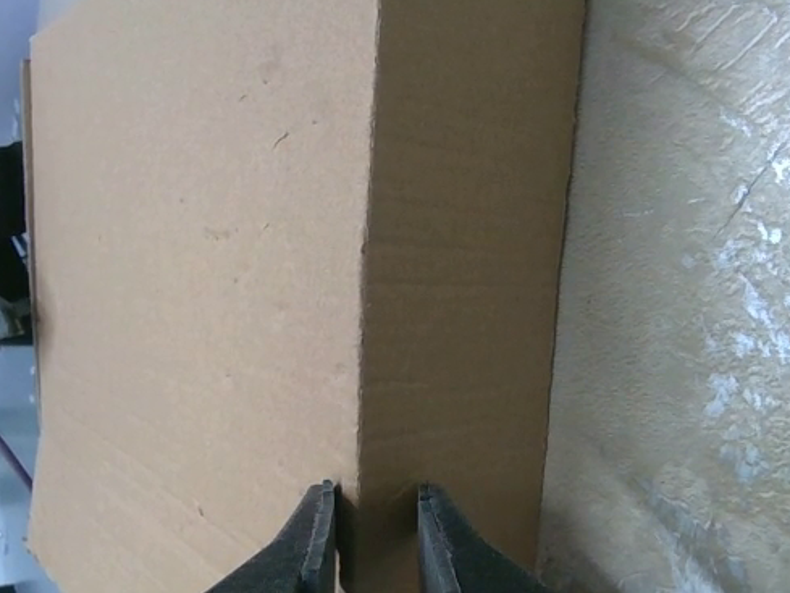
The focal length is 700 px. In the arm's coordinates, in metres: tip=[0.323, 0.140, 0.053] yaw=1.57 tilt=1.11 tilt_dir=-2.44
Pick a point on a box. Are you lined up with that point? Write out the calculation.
Box: pixel (302, 138)
Going straight down, the gripper lands at: (385, 507)
Offset right in the image ≈ -0.014 m
Offset up in the image ≈ 0.078 m
Image right, in the arm's axes = (cos(yaw), sin(yaw)) = (cos(1.57), sin(1.57)) = (0.001, 1.000)
Image up, in the arm's axes = (-sin(yaw), cos(yaw)) = (-1.000, 0.001)
Move = offset right · image right + offset up · image up = -0.014 · (0.001, 1.000) + 0.078 · (-1.000, 0.001) = (-0.078, -0.014) m
Target = tip + move = (0.323, 0.140) + (-0.078, -0.014) = (0.245, 0.126) m
Distance to move = √((-0.078)² + (-0.014)²) = 0.079 m
Lined up (within 0.02 m)? 0.079 ≥ 0.02, so no
